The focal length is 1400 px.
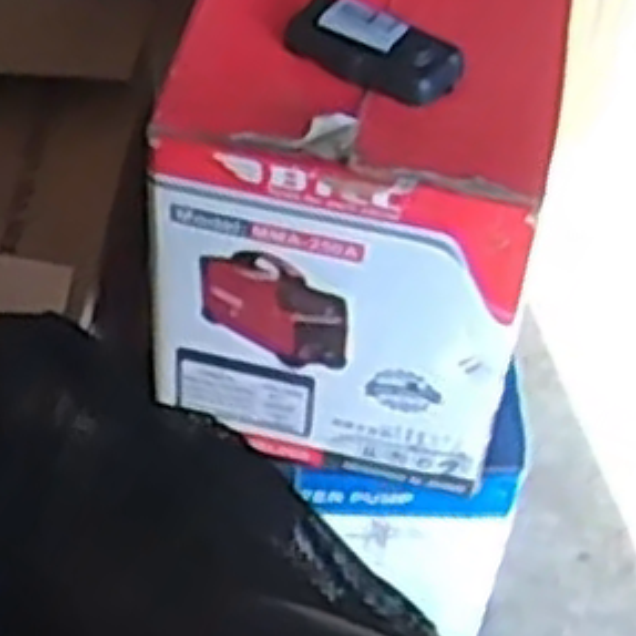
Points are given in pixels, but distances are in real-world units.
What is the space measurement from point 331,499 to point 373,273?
0.764 ft

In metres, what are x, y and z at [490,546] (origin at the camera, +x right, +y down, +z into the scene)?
(0.125, 0.165, 1.048)

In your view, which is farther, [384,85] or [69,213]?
[69,213]

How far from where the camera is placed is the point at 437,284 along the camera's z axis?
0.822 m

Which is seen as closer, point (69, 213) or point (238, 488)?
point (238, 488)

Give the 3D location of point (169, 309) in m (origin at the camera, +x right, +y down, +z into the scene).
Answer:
(-0.095, -0.006, 0.892)

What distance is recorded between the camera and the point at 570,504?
1354mm

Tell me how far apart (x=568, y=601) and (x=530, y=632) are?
5.3 cm

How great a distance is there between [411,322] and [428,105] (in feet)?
0.431

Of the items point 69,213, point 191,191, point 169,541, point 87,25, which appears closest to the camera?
point 169,541

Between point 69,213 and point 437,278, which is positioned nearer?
point 437,278

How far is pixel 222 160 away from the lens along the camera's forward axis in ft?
2.586

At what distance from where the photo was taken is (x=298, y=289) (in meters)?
0.848

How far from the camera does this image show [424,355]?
87.3 centimetres

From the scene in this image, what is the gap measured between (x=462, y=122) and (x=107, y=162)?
304 millimetres

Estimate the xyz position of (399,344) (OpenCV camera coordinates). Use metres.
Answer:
(0.050, 0.016, 0.867)

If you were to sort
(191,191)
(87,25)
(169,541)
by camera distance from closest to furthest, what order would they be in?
(169,541)
(191,191)
(87,25)

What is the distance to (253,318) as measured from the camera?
0.874 meters

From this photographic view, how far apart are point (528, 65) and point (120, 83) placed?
13.01 inches

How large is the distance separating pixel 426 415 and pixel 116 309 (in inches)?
8.91

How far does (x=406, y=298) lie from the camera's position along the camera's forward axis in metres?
0.837

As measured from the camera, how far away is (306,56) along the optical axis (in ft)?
2.767

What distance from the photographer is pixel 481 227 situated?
0.780 m
